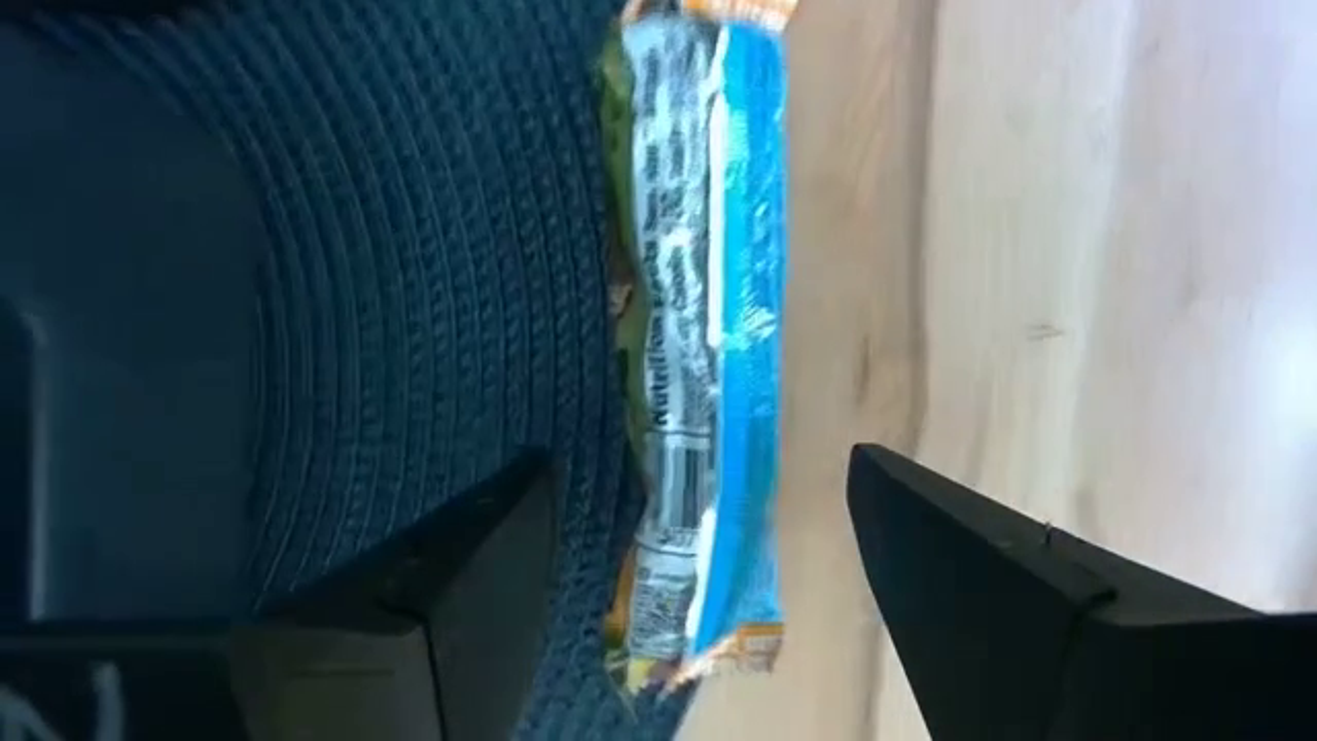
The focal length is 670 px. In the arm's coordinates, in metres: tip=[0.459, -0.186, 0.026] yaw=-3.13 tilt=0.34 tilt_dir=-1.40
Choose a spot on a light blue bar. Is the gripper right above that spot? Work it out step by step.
Light blue bar: pixel (704, 350)
Where the gripper would land: (720, 480)
Offset right in the image ≈ -0.003 m
Offset up in the image ≈ 0.021 m
Image right, in the arm's axes = (cos(yaw), sin(yaw)) = (cos(-3.13), sin(-3.13)) = (-1.000, -0.012)
Image up, in the arm's axes = (-sin(yaw), cos(yaw)) = (0.012, -1.000)
Move = offset right × image right + offset up × image up = -0.003 × (-1.000, -0.012) + 0.021 × (0.012, -1.000) = (0.003, -0.021) m
Goal = tip + move = (0.459, -0.186) + (0.003, -0.021) = (0.462, -0.207) m
Distance to move = √(0.003² + (-0.021)²) = 0.021 m
Lined up (within 0.02 m)? 0.021 ≥ 0.02, so no
